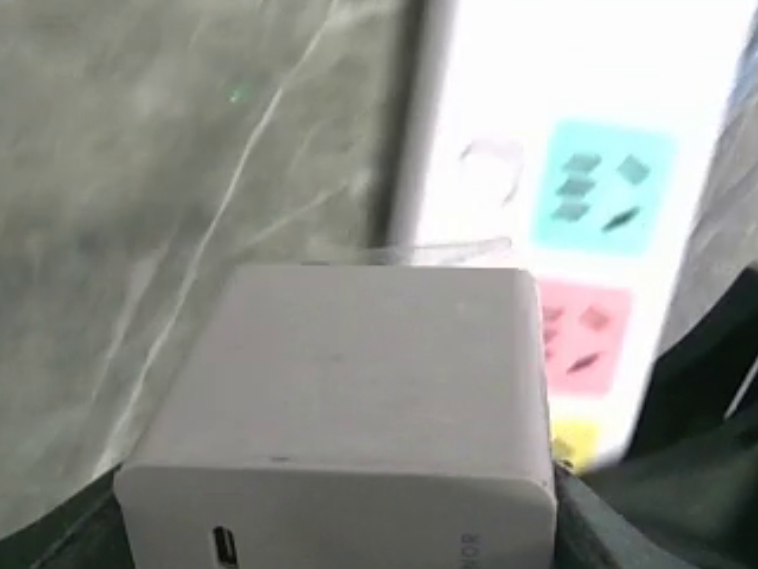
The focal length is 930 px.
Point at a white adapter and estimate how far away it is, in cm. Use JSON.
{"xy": [339, 470], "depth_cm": 10.9}
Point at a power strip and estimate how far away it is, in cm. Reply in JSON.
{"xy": [581, 48], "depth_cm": 22.9}
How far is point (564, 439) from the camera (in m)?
0.269
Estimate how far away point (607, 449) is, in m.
0.274
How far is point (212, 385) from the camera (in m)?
0.126
